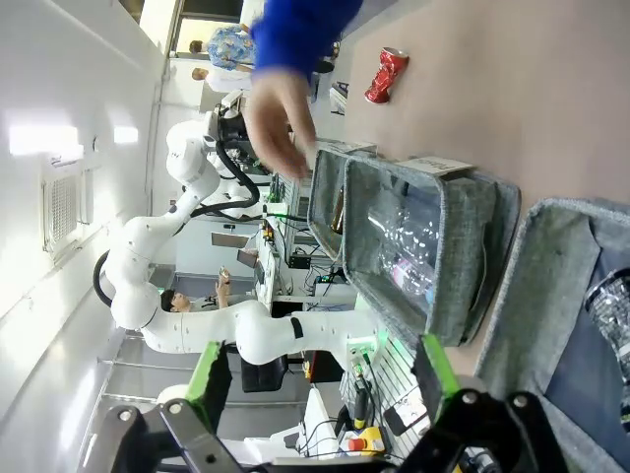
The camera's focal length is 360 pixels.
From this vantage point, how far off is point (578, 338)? 26.1 centimetres
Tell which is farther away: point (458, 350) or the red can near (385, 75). The red can near (385, 75)
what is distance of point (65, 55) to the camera 206.4 centimetres
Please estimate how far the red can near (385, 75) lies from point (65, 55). 283.7 centimetres
